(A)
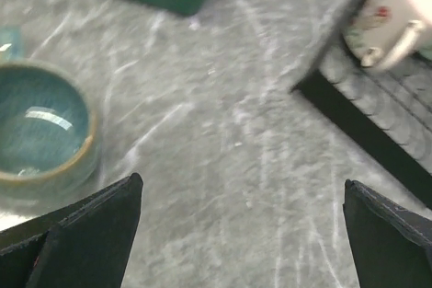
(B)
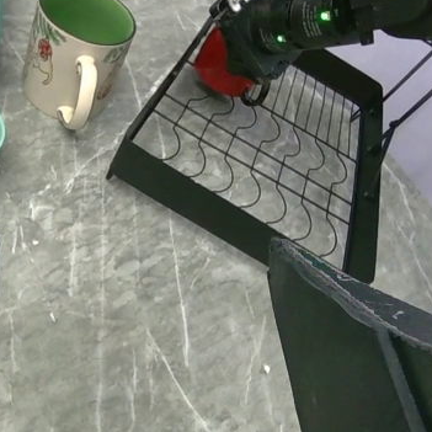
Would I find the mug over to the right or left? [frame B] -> left
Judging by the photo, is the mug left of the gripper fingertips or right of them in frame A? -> right
